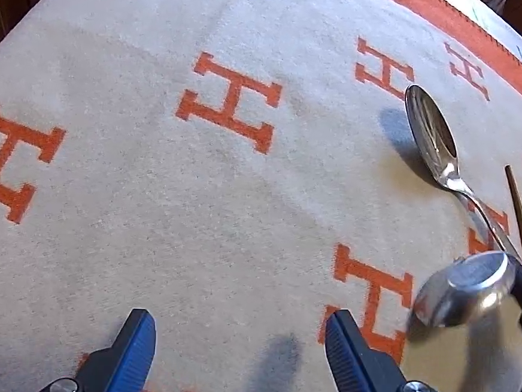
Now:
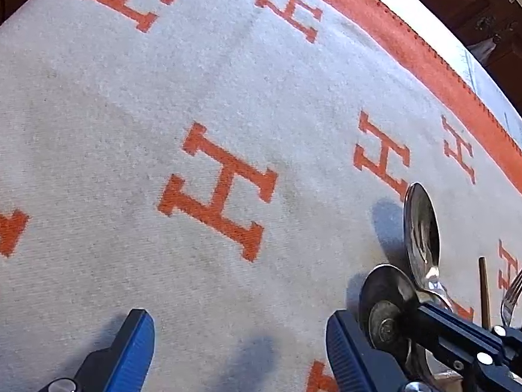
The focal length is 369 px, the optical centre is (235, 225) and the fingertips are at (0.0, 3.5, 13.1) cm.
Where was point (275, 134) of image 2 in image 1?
[276, 57]
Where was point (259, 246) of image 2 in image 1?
[270, 141]
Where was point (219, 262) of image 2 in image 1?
[234, 154]
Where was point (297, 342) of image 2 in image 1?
[317, 225]
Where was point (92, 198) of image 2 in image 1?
[119, 112]
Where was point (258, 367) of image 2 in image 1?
[280, 247]
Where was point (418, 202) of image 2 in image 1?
[421, 103]
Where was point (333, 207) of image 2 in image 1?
[339, 110]
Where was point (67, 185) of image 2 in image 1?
[99, 105]
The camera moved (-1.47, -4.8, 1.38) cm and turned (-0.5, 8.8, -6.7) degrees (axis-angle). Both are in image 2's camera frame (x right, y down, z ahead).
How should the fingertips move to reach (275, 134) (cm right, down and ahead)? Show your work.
Same point in image 1: (276, 57)
Lens distortion: too large to triangulate
Depth by eye ≈ 17.3 cm
Right of the camera = (x - centre x) · depth / focal length = (275 - 235) · 17.3 / 369 = 1.9 cm
Down from the camera = (y - centre y) · depth / focal length = (134 - 225) · 17.3 / 369 = -4.3 cm
Offset = (right, down, depth) - fingertips = (1.9, -4.3, 17.3) - (0.0, 3.5, 13.1) = (1.9, -7.8, 4.2) cm
Would the fingertips close on that exact spot? no
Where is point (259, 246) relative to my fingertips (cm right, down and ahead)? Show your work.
Same point in image 1: (270, 141)
Lens distortion: small
Corrected for the turn = (270, 141) rotated by (0.5, -8.8, 6.7) degrees = (223, 139)
Disparity in y = 139 - 246 = -107 px
Pixels from centre = 139 - 225 = -86 px
Depth = (focal length · move down - pixels from centre · move ahead) / disparity = (369 · (-4.8) - (-86) · 1.38) / (-107) = (-1771.2 - (-118.68)) / (-107) = -1652.52 / (-107) = 15.4 cm
Right of the camera = (x - centre x) · depth / focal length = (259 - 235) · 15.4 / 369 = 1.0 cm
Down from the camera = (y - centre y) · depth / focal length = (246 - 225) · 15.4 / 369 = 0.9 cm
Offset = (right, down, depth) - fingertips = (1.0, 0.9, 15.4) - (0.0, 3.5, 13.1) = (1.0, -2.6, 2.3) cm
Would the fingertips close on that exact spot? no
